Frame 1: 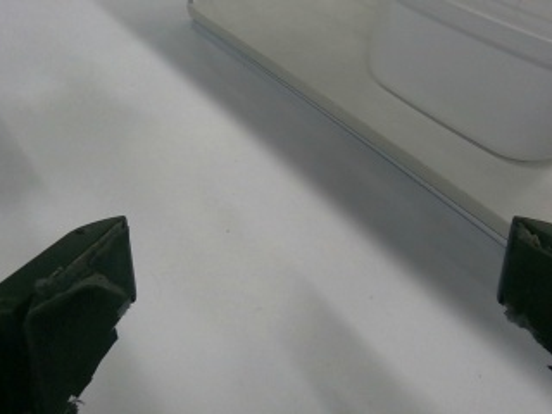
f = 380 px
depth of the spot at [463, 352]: 0.148 meters
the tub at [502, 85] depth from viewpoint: 0.158 meters
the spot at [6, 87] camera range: 0.257 meters
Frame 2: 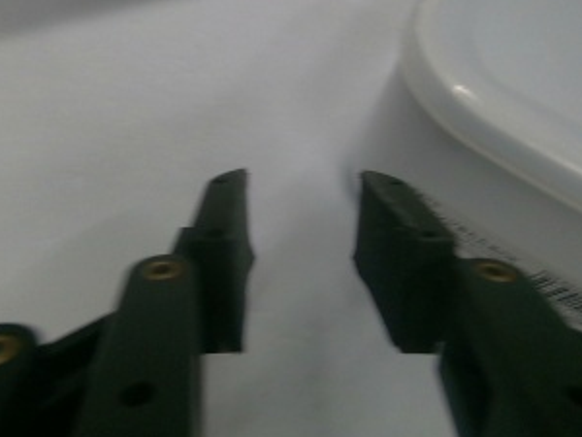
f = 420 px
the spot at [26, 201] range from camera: 0.126 meters
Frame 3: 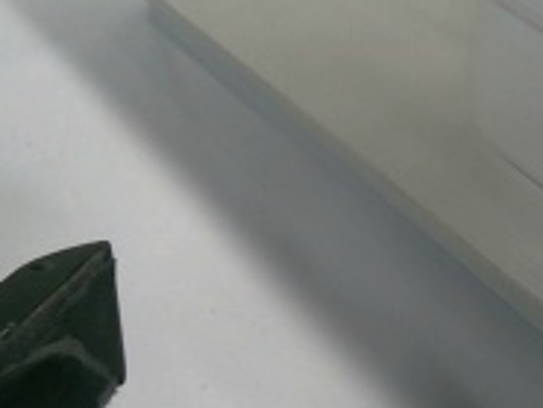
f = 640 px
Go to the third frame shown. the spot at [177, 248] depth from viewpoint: 0.205 meters
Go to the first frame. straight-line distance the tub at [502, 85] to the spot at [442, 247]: 0.076 meters
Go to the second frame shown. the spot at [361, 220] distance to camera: 0.103 meters
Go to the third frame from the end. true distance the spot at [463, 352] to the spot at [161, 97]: 0.222 meters
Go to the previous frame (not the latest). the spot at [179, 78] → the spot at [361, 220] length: 0.099 meters
